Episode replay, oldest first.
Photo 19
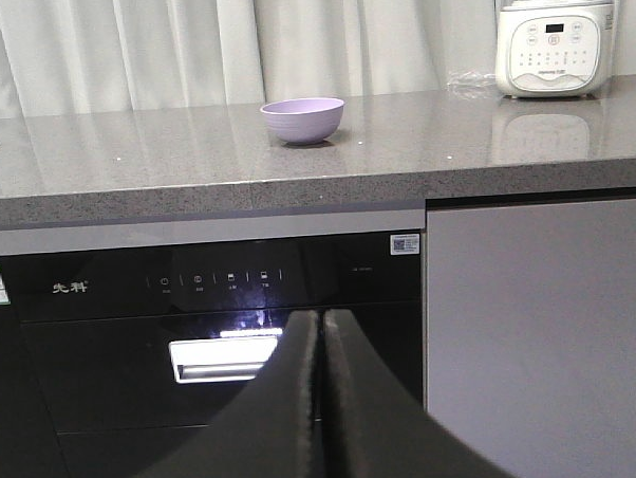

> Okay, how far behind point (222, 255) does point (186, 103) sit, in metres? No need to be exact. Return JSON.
{"estimate_m": 0.54}
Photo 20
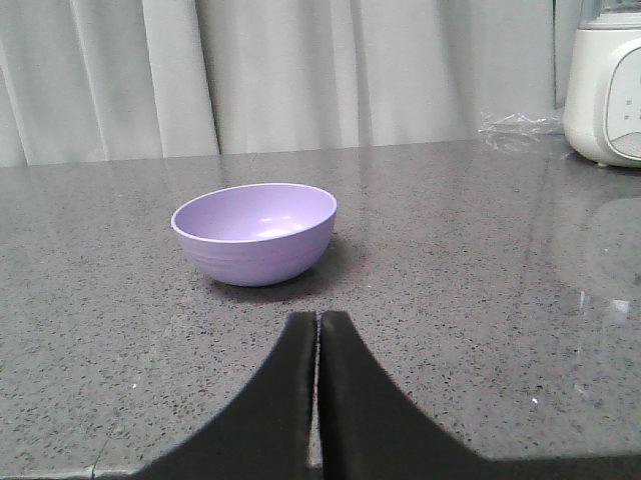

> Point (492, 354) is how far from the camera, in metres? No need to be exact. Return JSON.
{"estimate_m": 0.30}
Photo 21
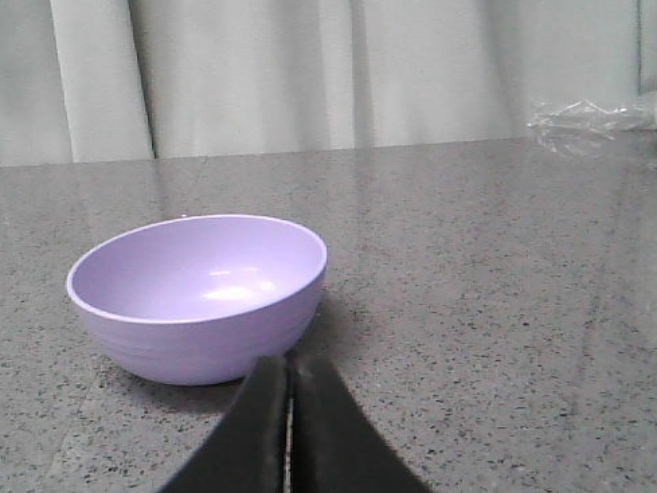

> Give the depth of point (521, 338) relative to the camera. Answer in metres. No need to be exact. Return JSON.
{"estimate_m": 0.37}
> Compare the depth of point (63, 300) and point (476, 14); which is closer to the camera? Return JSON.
{"estimate": "point (63, 300)"}
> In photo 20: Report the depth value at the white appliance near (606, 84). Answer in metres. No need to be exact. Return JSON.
{"estimate_m": 0.56}
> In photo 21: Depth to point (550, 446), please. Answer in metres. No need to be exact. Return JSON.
{"estimate_m": 0.29}
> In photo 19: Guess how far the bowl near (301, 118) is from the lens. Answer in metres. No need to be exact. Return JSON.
{"estimate_m": 0.76}
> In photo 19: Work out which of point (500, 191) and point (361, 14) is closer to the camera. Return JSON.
{"estimate": "point (500, 191)"}
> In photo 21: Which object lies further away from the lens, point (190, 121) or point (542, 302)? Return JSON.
{"estimate": "point (190, 121)"}
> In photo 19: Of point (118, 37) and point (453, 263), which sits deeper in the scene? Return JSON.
{"estimate": "point (118, 37)"}
